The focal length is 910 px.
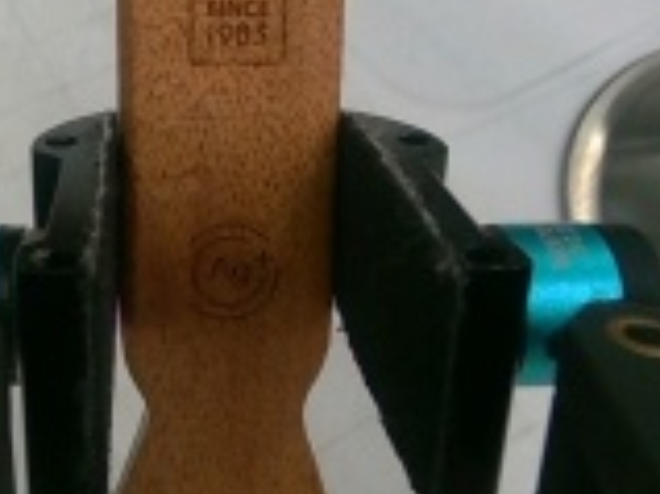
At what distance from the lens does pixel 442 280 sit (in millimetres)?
75

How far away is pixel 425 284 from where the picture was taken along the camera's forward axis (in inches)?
3.09

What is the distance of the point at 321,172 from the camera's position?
92mm

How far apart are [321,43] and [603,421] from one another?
1.64 inches

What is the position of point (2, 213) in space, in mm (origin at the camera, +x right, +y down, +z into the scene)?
(-82, -8, 217)

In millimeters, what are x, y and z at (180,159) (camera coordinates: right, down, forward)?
(-15, -9, 89)

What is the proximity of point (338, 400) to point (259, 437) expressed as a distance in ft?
0.388

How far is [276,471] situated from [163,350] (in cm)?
1.7

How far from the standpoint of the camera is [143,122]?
0.087m

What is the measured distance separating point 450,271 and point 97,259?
0.091ft

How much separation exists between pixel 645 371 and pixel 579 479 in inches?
0.41

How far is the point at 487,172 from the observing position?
0.839 ft

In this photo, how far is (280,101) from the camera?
0.088 m

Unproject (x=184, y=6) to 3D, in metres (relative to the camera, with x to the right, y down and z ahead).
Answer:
(-0.014, -0.023, 0.084)

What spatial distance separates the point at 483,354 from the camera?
2.98 inches

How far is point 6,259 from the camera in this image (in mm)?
76

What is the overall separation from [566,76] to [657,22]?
0.138ft

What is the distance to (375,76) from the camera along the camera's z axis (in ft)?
0.871
